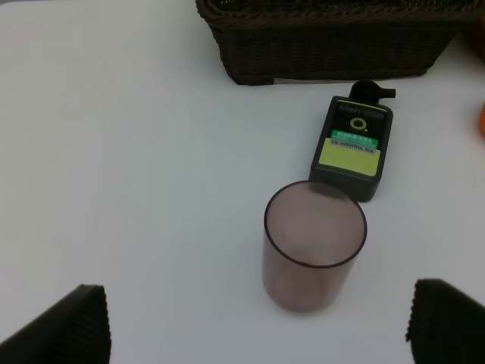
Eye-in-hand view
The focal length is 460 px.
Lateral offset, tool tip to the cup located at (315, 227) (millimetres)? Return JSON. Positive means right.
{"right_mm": 52}
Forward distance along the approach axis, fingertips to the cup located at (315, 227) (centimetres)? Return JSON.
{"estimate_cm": 21.7}
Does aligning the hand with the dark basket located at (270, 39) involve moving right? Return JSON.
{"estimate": true}
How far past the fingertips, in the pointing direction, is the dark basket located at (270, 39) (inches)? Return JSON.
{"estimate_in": 15.5}
